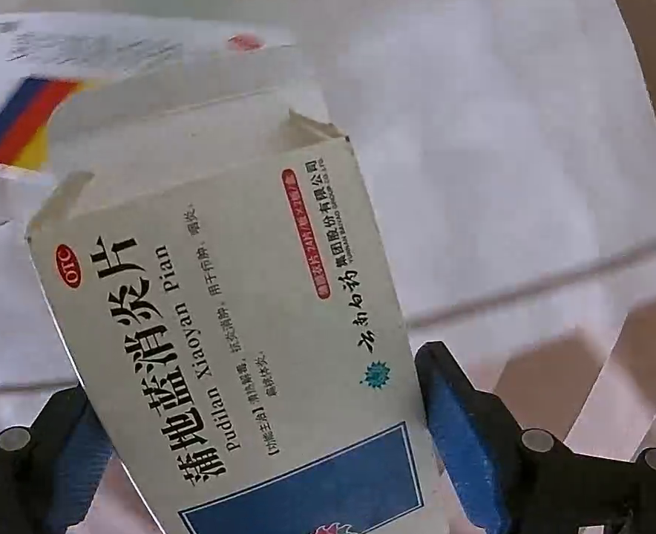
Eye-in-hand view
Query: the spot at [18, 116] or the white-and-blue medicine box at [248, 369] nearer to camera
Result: Pretty sure it's the white-and-blue medicine box.
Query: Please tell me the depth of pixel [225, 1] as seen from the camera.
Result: Its depth is about 23.4 centimeters.
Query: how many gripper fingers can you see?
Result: two
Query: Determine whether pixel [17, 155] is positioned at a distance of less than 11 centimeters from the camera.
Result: no
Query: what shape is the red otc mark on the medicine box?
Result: it's an oval.
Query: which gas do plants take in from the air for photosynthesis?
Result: carbon dioxide
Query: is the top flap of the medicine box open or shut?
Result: the flap is open.
